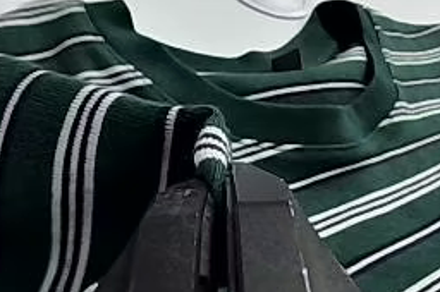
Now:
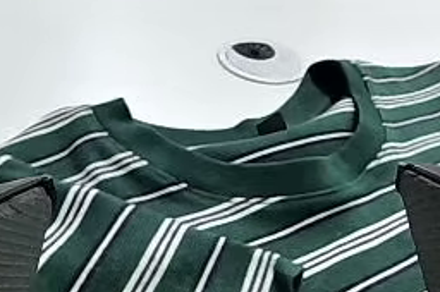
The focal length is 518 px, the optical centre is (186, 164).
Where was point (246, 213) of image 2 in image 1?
[257, 158]
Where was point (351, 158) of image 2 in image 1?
[365, 113]
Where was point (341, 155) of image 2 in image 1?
[355, 108]
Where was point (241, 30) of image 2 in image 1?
out of view
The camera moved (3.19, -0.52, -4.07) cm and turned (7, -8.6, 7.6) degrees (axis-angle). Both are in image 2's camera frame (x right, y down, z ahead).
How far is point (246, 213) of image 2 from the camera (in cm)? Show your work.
In image 1: (257, 158)
Lens distortion: small
Corrected for the turn = (257, 158) rotated by (-7, 8.6, -7.6) degrees = (342, 207)
Shift in x = 342 - 246 = 96 px
Pixels from centre = 342 - 186 = 156 px
Depth = (focal length * move right - pixels from centre * move ahead) / shift = (518 * 3.19 - 156 * (-4.07)) / 96 = (1652.42 - (-634.92)) / 96 = 2287.34 / 96 = 23.8 cm
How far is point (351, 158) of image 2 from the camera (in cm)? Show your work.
In image 1: (365, 113)
Lens distortion: small
Corrected for the turn = (365, 113) rotated by (-7, 8.6, -7.6) degrees = (451, 145)
Shift in x = 451 - 351 = 100 px
Pixels from centre = 451 - 186 = 265 px
Depth = (focal length * move right - pixels from centre * move ahead) / shift = (518 * 3.19 - 265 * (-4.07)) / 100 = (1652.42 - (-1078.55)) / 100 = 2730.97 / 100 = 27.3 cm
